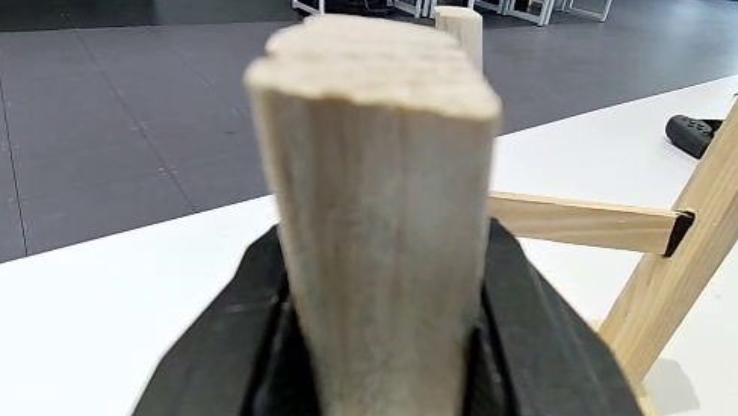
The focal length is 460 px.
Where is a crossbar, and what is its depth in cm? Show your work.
Position in the image: (581, 224)
Endpoints: (588, 245), (592, 202)
Size in the image = sqrt((592 - 588)**2 + (245 - 202)**2) = 43 px
True size ~ 2.4 cm
Depth = focal length * true size / size in the image = 460 * 2.4 / 43 = 25.7 cm
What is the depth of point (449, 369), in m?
0.065
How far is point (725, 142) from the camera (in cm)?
23.4
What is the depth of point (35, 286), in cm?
34.1
